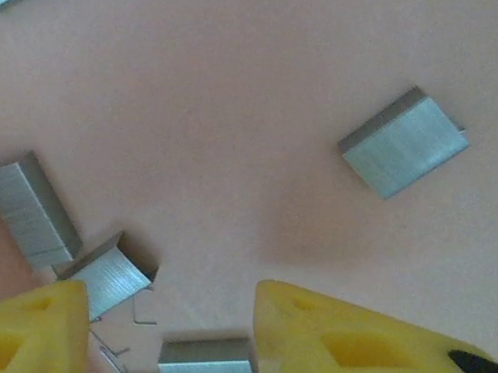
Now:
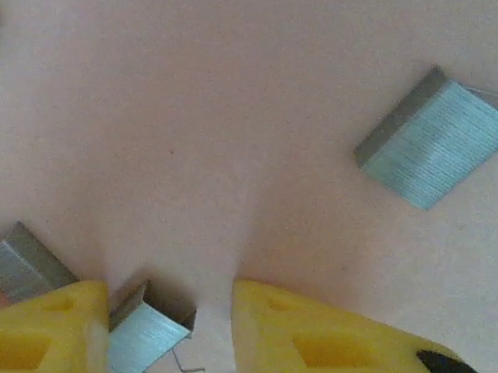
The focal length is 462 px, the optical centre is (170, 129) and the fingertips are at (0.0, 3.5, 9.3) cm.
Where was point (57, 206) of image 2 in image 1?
[70, 143]
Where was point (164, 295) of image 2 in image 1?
[139, 245]
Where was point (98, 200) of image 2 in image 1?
[110, 144]
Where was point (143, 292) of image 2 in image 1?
[119, 237]
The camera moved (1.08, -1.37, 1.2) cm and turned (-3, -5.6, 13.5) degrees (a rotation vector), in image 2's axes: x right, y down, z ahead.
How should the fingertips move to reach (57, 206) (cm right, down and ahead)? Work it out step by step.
In image 1: (70, 143)
Lens distortion: small
Without the rotation = (70, 143) rotated by (3, 5.6, -13.5) degrees = (119, 136)
Parallax in y = 136 − 206 = -70 px
Pixels from centre = 136 − 129 = 7 px
Depth = (focal length × move down − pixels from centre × move ahead) / parallax = (462 × (-1.37) − 7 × 1.2) / (-70) = (-632.94 − 8.4) / (-70) = -641.34 / (-70) = 9.2 cm
Right of the camera = (x − centre x) × depth / focal length = (57 − 170) × 9.2 / 462 = -2.3 cm
Down from the camera = (y − centre y) × depth / focal length = (206 − 129) × 9.2 / 462 = 1.5 cm
Offset = (right, down, depth) − fingertips = (-2.3, 1.5, 9.2) − (0.0, 3.5, 9.3) = (-2.3, -2.0, -0.1) cm
If I closed now, would that point be between the fingertips? no
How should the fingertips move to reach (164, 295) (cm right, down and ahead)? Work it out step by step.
In image 1: (139, 245)
Lens distortion: small
Without the rotation = (139, 245) rotated by (3, 5.6, -13.5) degrees = (209, 219)
Parallax in y = 219 − 295 = -76 px
Pixels from centre = 219 − 129 = 90 px
Depth = (focal length × move down − pixels from centre × move ahead) / parallax = (462 × (-1.37) − 90 × 1.2) / (-76) = (-632.94 − 108) / (-76) = -740.94 / (-76) = 9.7 cm
Right of the camera = (x − centre x) × depth / focal length = (164 − 170) × 9.7 / 462 = -0.1 cm
Down from the camera = (y − centre y) × depth / focal length = (295 − 129) × 9.7 / 462 = 3.5 cm
Offset = (right, down, depth) − fingertips = (-0.1, 3.5, 9.7) − (0.0, 3.5, 9.3) = (-0.1, 0.0, 0.4) cm
If I closed now, would that point be between the fingertips? yes
